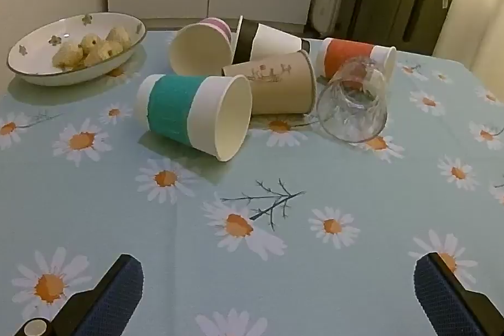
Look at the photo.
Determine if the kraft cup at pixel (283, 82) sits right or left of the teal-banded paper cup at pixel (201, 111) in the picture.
Right.

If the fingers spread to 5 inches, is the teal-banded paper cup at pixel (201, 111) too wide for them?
No.

